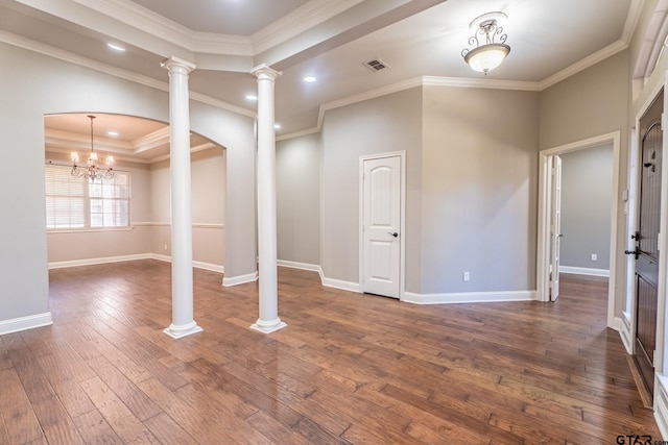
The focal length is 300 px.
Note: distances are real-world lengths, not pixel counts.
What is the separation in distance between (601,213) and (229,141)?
7.02 m

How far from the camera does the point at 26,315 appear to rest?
314 centimetres

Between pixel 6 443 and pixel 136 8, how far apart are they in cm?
335

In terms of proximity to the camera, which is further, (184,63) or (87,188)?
(87,188)

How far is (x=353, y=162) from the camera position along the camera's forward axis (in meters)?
4.70

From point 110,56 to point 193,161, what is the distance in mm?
3615

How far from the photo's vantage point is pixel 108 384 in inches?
85.9

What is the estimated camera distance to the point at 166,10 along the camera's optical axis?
2.79m

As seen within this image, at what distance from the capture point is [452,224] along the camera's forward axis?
4.12 meters

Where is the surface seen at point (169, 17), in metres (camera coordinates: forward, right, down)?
(2.87, -1.58, -1.98)

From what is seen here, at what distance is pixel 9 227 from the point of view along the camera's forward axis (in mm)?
3010

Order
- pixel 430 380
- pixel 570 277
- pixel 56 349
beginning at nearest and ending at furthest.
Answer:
pixel 430 380, pixel 56 349, pixel 570 277

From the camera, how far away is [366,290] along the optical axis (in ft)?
15.0

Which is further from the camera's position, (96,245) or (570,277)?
(96,245)

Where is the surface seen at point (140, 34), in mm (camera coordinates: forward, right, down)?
(2846, -1851, -1796)

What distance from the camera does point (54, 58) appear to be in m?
3.17

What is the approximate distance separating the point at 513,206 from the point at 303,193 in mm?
3958

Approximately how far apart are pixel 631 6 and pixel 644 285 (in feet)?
7.78

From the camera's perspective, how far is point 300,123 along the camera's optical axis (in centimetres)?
587

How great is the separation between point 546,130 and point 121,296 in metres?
6.56

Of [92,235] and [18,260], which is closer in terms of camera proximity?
[18,260]

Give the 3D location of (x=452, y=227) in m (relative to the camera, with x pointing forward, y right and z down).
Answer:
(4.12, 1.64, 0.07)

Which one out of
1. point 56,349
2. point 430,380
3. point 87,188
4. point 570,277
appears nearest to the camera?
point 430,380
